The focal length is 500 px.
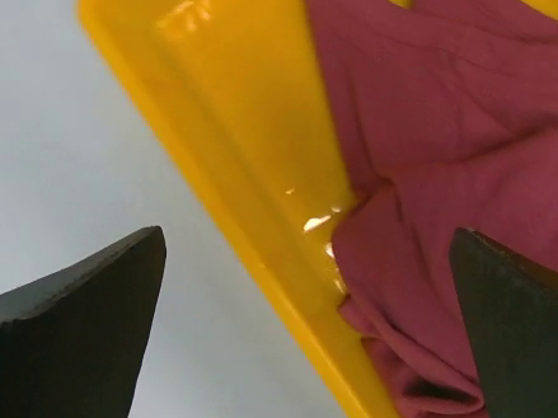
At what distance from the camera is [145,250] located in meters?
0.137

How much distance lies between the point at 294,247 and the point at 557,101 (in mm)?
178

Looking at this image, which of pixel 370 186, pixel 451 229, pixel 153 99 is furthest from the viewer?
pixel 370 186

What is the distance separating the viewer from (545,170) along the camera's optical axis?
257 mm

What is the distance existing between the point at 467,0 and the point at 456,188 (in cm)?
11.3

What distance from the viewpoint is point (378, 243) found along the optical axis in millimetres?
283

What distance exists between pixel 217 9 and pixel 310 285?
18.6 centimetres

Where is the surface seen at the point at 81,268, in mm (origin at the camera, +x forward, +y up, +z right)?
(116, -13, -45)

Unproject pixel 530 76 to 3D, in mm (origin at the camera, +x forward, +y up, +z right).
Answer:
(276, 77, 146)

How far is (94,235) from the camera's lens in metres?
0.360

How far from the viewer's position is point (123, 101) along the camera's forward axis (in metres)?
0.344

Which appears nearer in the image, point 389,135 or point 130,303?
point 130,303

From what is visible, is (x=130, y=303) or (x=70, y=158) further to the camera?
(x=70, y=158)

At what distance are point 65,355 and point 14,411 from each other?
16mm

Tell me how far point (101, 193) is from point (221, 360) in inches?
5.62

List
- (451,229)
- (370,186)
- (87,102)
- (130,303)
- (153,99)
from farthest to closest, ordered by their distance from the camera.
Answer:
(87,102) > (370,186) > (153,99) > (451,229) > (130,303)

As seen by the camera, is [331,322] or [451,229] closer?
[451,229]

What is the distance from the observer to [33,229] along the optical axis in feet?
1.216

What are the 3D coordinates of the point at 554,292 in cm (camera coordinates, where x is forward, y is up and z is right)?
(9.3, -1.6, 5.3)

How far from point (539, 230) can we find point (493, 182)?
3.5 cm

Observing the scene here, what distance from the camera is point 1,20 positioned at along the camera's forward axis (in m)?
0.359

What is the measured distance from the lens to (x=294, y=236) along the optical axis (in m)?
0.320

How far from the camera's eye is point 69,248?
1.199 ft
